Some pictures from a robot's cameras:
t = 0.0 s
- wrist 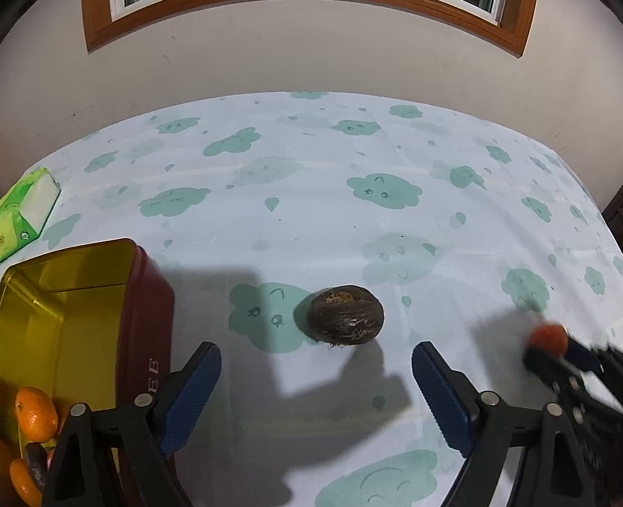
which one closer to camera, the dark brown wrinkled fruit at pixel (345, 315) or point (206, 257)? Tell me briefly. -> It's the dark brown wrinkled fruit at pixel (345, 315).
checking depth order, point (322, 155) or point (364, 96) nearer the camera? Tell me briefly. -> Point (322, 155), it seems.
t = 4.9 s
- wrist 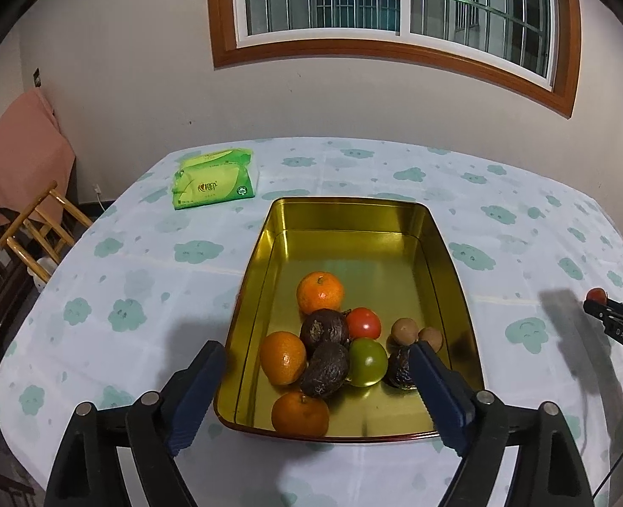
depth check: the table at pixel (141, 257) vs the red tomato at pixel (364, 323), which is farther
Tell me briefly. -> I'd go with the table.
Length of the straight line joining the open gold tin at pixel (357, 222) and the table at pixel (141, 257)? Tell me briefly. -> Approximately 29.1 cm.
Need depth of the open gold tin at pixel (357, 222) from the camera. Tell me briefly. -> About 30.4 cm from the camera.
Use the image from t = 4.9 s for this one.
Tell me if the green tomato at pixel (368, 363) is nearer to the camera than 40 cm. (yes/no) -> yes
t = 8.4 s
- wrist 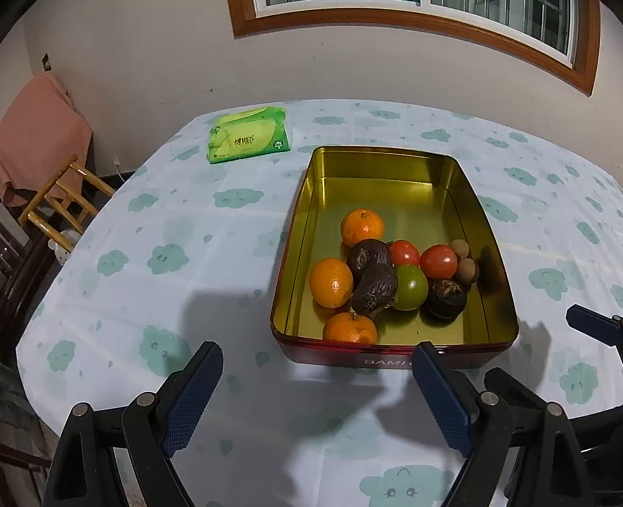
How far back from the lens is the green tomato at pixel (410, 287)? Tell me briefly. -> Looks like 18.7 cm.
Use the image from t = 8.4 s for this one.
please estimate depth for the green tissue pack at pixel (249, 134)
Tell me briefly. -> Around 36.5 cm.
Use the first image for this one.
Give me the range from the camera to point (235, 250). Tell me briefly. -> It's roughly 17.8 cm from the lens.
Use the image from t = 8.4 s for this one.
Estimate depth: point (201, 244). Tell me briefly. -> Approximately 28.1 cm.
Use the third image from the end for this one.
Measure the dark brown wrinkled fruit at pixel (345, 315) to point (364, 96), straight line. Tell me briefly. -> I get 39.7 cm.
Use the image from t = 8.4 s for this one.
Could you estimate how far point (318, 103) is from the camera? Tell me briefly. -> 54.2 cm.
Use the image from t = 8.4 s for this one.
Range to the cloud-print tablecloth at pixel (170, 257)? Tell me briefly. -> That's 27.5 cm.
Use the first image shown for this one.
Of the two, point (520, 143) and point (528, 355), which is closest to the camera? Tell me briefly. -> Point (528, 355) is nearer the lens.
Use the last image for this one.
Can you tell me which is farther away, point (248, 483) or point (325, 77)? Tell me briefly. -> The more distant is point (325, 77).
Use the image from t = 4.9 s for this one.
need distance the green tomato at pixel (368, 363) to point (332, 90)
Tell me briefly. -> The distance is about 100.1 cm.
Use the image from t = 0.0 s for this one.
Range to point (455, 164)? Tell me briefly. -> About 26.8 cm from the camera.
